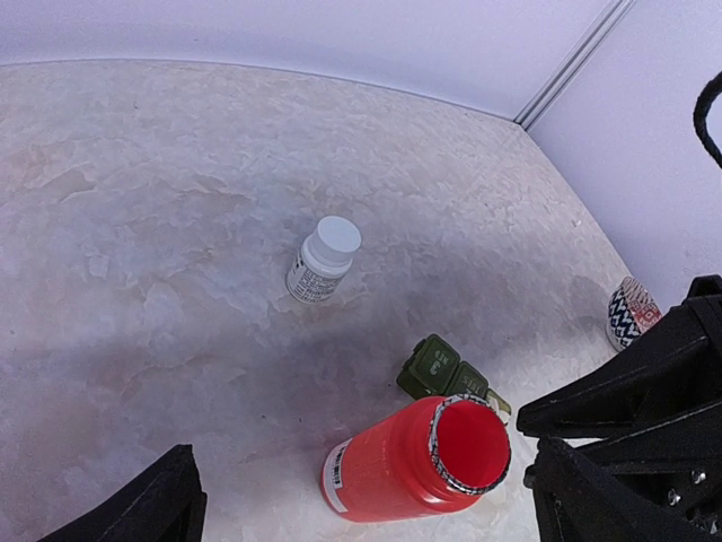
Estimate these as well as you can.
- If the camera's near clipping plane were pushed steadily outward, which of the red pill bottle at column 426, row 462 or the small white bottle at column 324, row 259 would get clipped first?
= the red pill bottle
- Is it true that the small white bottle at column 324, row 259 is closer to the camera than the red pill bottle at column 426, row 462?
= no
